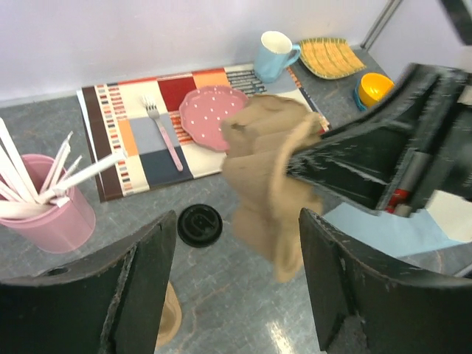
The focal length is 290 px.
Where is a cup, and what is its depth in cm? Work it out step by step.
Pixel: (273, 59)
Edge pixels: (254, 72), (288, 38)
Size in pixels = sqrt((288 - 254)^2 + (72 - 38)^2) = 48 px
Physical size ≈ 11.9 cm
Depth = focal length * physical size / size in pixels = 290 * 11.9 / 48 = 71.9 cm
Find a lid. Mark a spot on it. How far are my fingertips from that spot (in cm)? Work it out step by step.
Where the fingertips would meet: pixel (237, 214), depth ≈ 14.9 cm
Lid: pixel (200, 223), depth ≈ 56.0 cm
Ahead = object depth - fingertip depth = 56.0 - 14.9 = 41.1 cm
Right of the fingertips ≈ -7.4 cm
Down from the fingertips ≈ 6.8 cm
Distance = sqrt(ahead^2 + right^2 + down^2) = sqrt(41.1^2 + (-7.4)^2 + 6.8^2) = 42.3 cm
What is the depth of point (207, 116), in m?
0.696
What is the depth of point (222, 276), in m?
0.537
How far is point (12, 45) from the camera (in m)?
0.549
